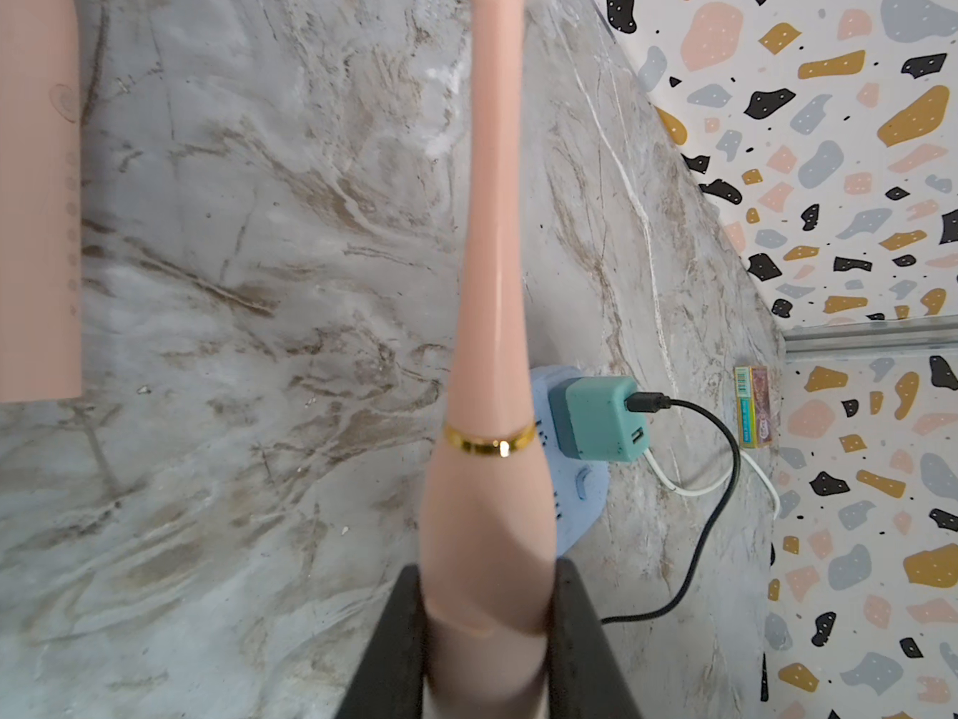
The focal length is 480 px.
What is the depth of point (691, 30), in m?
0.457
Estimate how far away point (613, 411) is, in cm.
25.2
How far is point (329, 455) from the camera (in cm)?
22.2
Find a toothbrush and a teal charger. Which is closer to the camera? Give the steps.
Toothbrush: at (27, 346), depth ≈ 14.1 cm
Teal charger: at (604, 433), depth ≈ 26.0 cm
Comparison: 14.1 < 26.0
Closer to the camera: toothbrush
